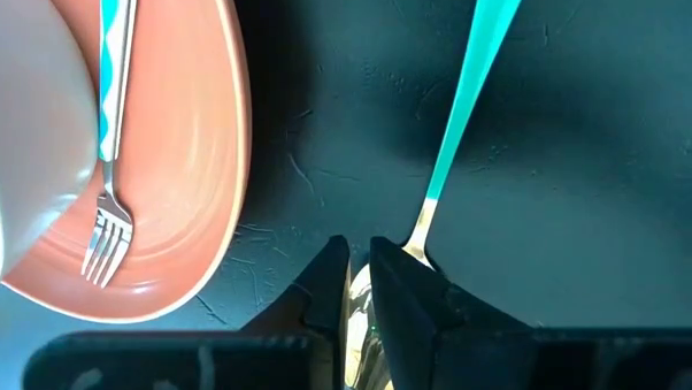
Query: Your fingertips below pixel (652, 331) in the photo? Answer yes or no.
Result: No.
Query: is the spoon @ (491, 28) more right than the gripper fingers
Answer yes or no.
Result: Yes.
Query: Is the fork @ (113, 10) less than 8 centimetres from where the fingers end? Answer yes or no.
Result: No.
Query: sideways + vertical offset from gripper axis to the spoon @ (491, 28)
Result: 3.8 centimetres right and 6.3 centimetres up.
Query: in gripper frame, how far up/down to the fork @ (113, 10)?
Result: 7.2 centimetres up.
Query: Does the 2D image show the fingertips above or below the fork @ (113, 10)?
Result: Below.
